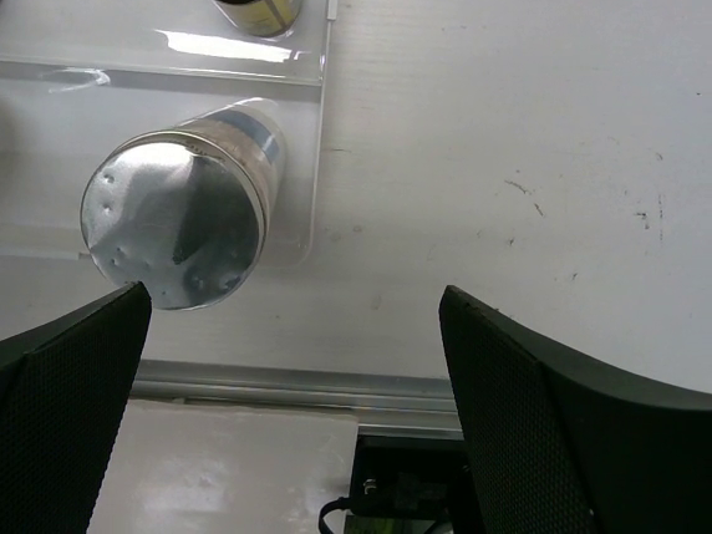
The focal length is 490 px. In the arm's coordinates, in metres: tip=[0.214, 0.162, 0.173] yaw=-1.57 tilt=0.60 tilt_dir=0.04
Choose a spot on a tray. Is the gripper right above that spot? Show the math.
Tray: pixel (102, 49)
Going straight down, the gripper lands at: (310, 194)
Offset right in the picture ≈ -0.120 m
Offset up in the picture ≈ 0.083 m
Picture right, in the arm's axes = (cos(yaw), sin(yaw)) = (cos(-1.57), sin(-1.57)) = (0.001, -1.000)
Picture up, in the arm's axes = (-sin(yaw), cos(yaw)) = (1.000, 0.001)
Move = offset right * picture right + offset up * picture up = -0.120 * (0.001, -1.000) + 0.083 * (1.000, 0.001) = (0.083, 0.120) m
Goal = tip + move = (0.214, 0.162) + (0.083, 0.120) = (0.297, 0.282) m
Length of the move = sqrt(0.083^2 + 0.120^2) = 0.146 m
Lined up (within 0.02 m)? 0.146 >= 0.02, so no
